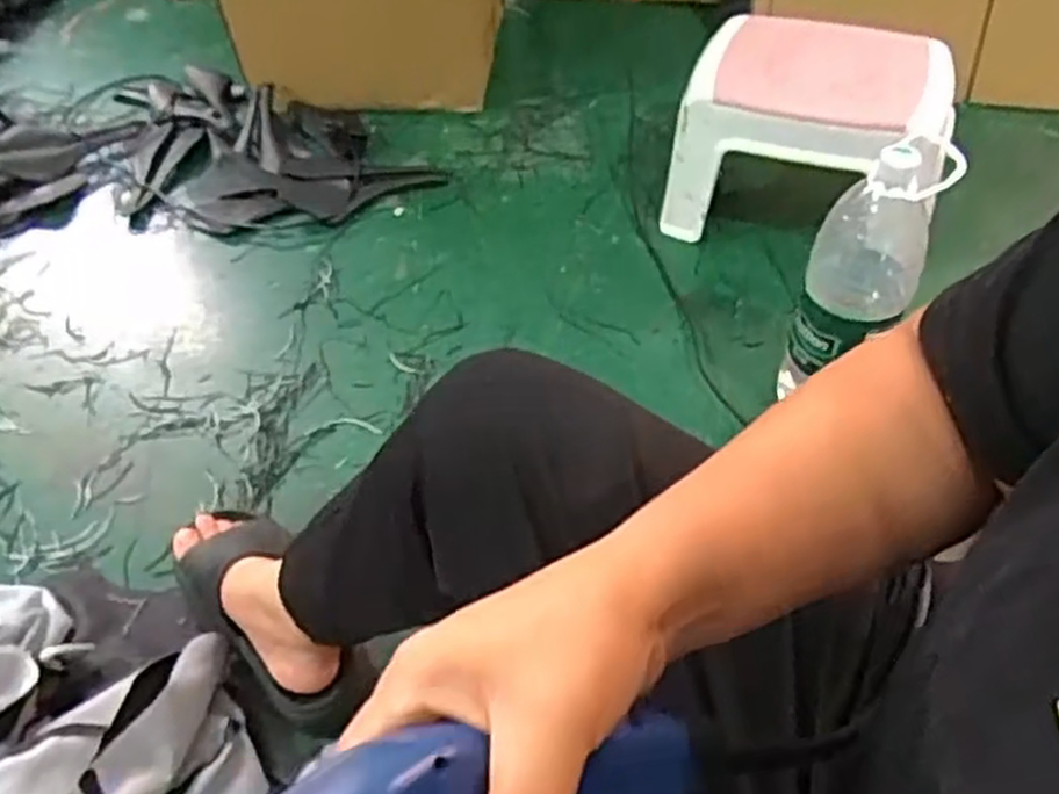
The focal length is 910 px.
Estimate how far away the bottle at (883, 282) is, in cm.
90.1
